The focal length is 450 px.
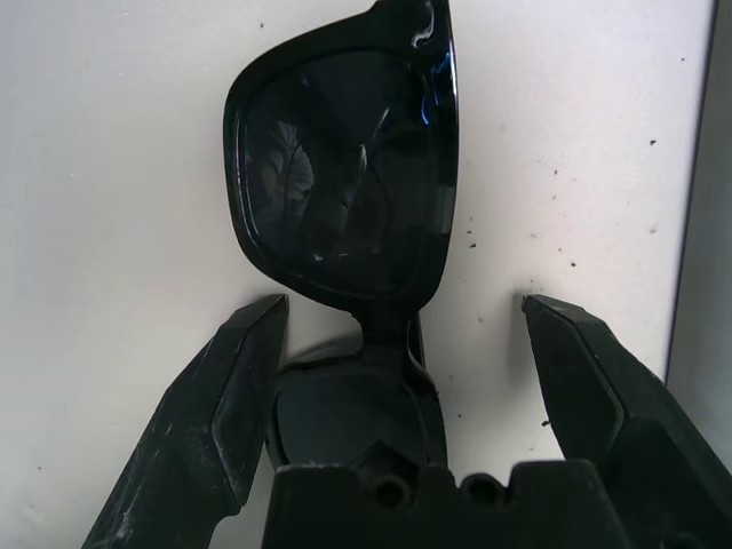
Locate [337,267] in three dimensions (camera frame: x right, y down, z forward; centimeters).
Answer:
(-0.6, -0.2, 11.6)

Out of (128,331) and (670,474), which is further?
(128,331)

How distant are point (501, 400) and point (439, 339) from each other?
0.118ft

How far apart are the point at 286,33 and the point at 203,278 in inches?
2.57

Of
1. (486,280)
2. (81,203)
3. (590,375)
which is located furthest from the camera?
(486,280)

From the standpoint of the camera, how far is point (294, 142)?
0.107 metres

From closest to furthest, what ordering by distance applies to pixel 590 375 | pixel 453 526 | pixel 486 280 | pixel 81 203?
pixel 453 526, pixel 590 375, pixel 81 203, pixel 486 280

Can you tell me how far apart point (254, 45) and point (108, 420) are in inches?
4.50

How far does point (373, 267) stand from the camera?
116mm

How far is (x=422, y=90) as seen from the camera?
0.101 meters

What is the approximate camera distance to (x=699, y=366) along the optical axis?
0.137m

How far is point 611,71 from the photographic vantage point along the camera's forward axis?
4.65 inches

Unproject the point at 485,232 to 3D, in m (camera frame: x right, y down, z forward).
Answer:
(0.036, -0.013, 0.130)

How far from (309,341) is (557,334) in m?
0.068

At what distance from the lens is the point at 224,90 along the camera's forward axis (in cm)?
10.6

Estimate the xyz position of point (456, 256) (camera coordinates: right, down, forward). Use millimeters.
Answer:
(28, -6, 132)

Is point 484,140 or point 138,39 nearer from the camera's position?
point 138,39

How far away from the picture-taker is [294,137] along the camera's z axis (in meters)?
0.106

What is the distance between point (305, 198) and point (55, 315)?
0.248ft

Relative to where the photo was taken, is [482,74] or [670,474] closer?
[670,474]

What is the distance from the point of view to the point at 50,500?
0.143 m

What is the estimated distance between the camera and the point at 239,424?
0.087 m
